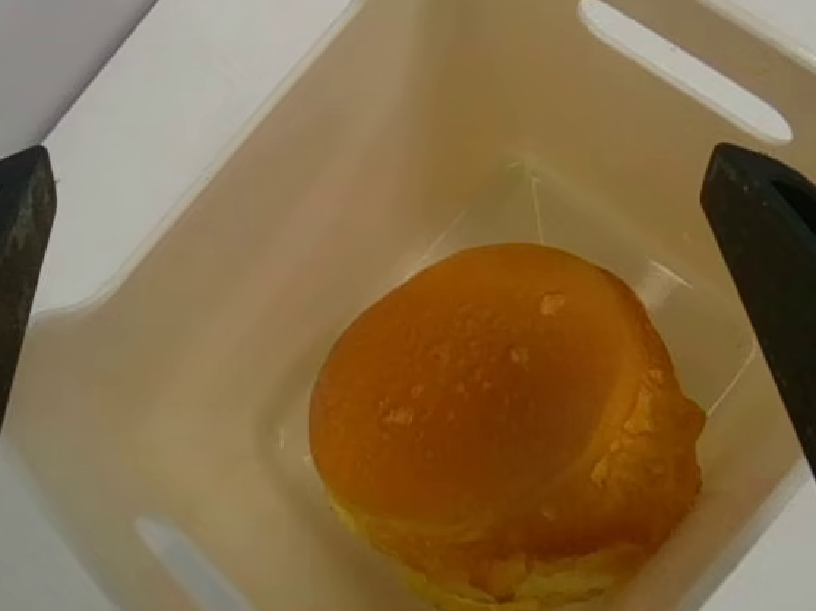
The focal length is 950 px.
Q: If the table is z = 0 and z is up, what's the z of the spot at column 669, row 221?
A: about 0.000 metres
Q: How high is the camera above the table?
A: about 0.256 metres
